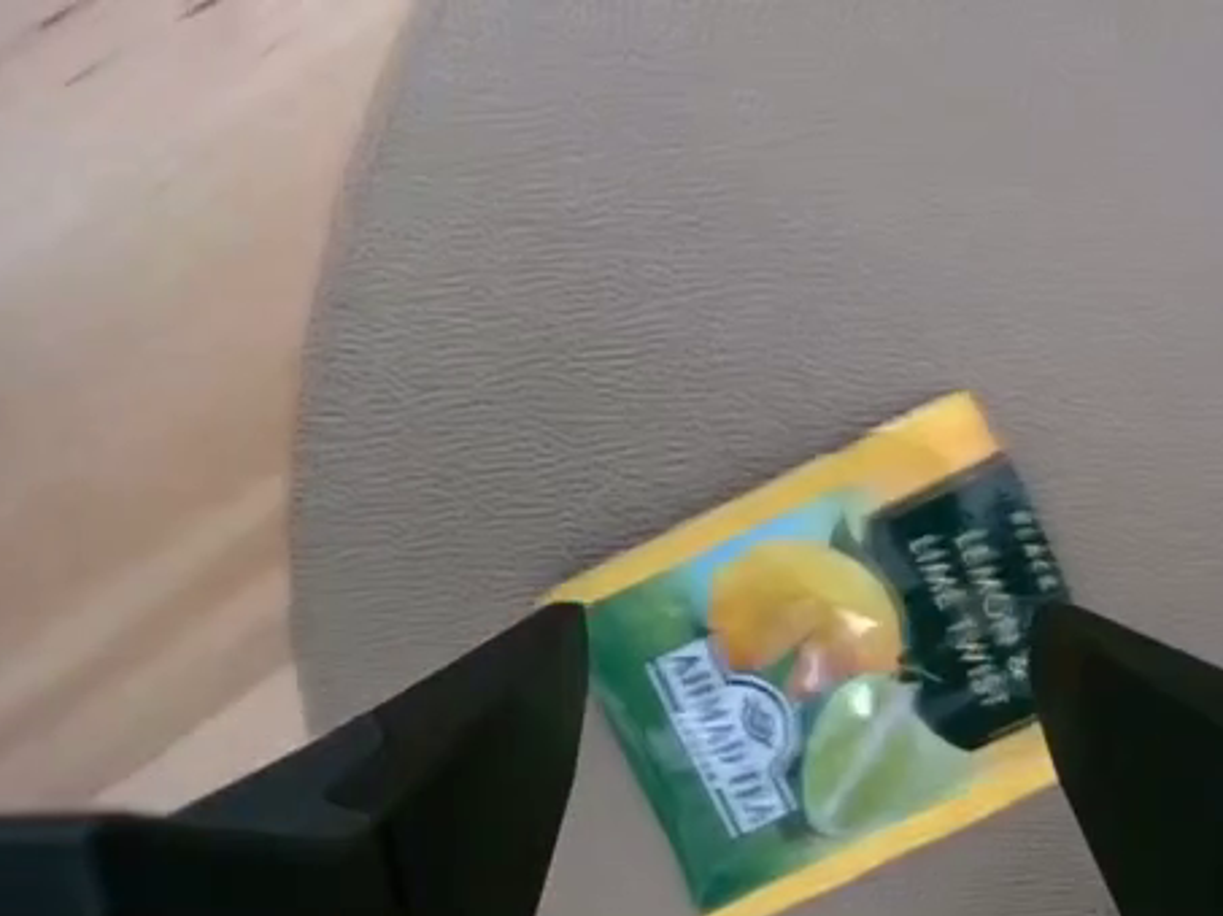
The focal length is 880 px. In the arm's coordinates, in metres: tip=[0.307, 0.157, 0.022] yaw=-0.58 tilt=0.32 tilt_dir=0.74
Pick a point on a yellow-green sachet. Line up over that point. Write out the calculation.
Yellow-green sachet: at (840, 657)
Going straight down, the gripper lands at: (788, 610)
Offset right in the image ≈ 0.009 m
Offset up in the image ≈ -0.008 m
Image right, in the arm's axes = (cos(yaw), sin(yaw)) = (cos(-0.58), sin(-0.58)) = (0.836, -0.548)
Image up, in the arm's axes = (-sin(yaw), cos(yaw)) = (0.548, 0.836)
Move = offset right * image right + offset up * image up = 0.009 * (0.836, -0.548) + (-0.008) * (0.548, 0.836) = (0.003, -0.012) m
Goal = tip + move = (0.307, 0.157) + (0.003, -0.012) = (0.310, 0.145) m
Distance to move = sqrt(0.003^2 + (-0.012)^2) = 0.012 m
Already lined up (within 0.02 m)? 0.012 < 0.02, so yes
